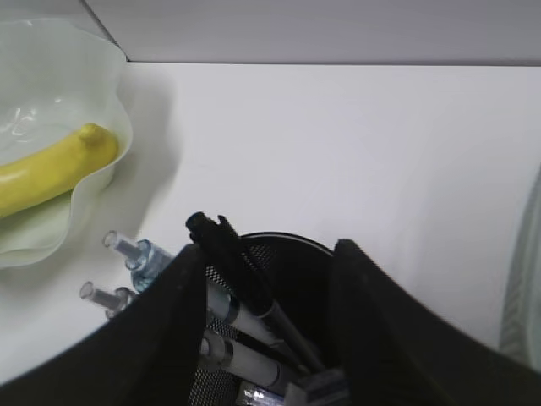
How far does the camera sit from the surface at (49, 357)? 24.6 cm
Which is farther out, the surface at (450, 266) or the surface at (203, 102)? the surface at (203, 102)
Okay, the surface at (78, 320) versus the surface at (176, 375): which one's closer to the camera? the surface at (176, 375)
